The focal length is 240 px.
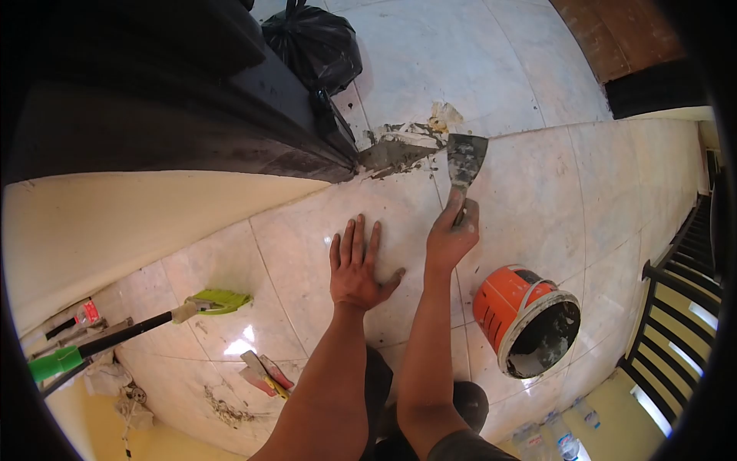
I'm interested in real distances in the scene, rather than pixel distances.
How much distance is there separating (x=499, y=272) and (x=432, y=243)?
0.208 metres

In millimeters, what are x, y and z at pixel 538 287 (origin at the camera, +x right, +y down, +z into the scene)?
(298, 103, 326)

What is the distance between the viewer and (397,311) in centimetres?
49.3

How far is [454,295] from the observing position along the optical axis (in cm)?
47.9

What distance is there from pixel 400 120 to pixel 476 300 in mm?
408

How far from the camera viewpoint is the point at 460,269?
0.470 metres

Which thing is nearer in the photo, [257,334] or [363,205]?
[363,205]

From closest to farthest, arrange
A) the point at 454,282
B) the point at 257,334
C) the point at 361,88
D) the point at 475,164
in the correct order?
the point at 475,164
the point at 361,88
the point at 454,282
the point at 257,334

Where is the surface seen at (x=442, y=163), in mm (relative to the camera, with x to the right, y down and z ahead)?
(148, -127, 439)

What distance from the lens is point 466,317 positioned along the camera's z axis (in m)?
0.487

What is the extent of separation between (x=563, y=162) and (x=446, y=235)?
15.27 inches

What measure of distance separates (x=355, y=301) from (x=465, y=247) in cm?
22.8

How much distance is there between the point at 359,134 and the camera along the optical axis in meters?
0.424

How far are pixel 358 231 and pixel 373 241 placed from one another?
0.114ft

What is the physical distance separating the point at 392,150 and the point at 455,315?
38.0 cm

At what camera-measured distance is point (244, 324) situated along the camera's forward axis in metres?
0.528

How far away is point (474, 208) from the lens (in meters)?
0.365

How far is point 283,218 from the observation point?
476 millimetres

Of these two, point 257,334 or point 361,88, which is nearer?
point 361,88

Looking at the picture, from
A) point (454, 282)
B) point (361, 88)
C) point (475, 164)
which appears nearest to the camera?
point (475, 164)

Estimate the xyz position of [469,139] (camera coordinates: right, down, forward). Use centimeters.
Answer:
(17.8, -15.4, 36.5)

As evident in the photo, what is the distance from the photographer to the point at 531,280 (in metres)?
0.366

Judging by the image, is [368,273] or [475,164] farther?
[368,273]
